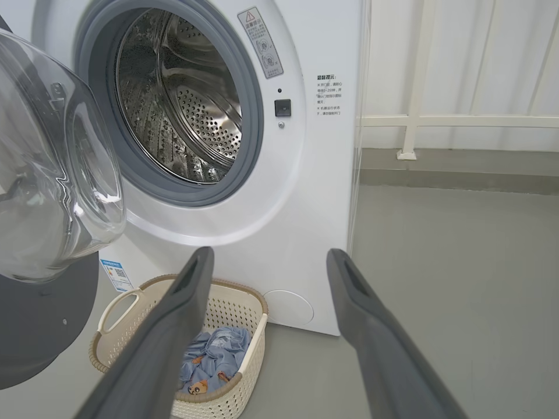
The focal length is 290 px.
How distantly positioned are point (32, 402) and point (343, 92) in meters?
0.74

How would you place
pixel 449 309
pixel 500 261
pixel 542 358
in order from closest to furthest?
pixel 542 358 < pixel 449 309 < pixel 500 261

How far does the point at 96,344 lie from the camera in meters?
0.45

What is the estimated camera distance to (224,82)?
0.67 m

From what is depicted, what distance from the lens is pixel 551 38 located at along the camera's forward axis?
0.90m

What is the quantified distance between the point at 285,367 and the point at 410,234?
1.750 feet

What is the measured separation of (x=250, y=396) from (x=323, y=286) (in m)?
0.22

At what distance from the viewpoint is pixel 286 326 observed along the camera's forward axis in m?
0.61

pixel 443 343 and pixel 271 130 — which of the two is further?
pixel 443 343

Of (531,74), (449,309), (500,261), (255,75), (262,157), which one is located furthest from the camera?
(531,74)

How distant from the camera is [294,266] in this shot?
49.4 centimetres

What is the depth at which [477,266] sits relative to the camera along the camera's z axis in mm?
733

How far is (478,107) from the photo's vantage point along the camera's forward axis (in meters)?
1.07

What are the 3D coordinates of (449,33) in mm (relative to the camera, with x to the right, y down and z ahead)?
(567, -588, 982)

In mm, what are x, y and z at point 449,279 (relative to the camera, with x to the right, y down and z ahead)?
(397, 163, 704)

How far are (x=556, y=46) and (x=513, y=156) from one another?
377 mm

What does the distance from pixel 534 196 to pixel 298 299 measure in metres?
0.95

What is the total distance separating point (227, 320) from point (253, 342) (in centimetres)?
18.2

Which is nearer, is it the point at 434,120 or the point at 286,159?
the point at 286,159

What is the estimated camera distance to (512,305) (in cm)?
62.8

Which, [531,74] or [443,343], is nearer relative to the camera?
[443,343]

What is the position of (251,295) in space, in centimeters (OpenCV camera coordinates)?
(-5.1, 15.7, 53.4)

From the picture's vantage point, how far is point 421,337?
1.888 ft
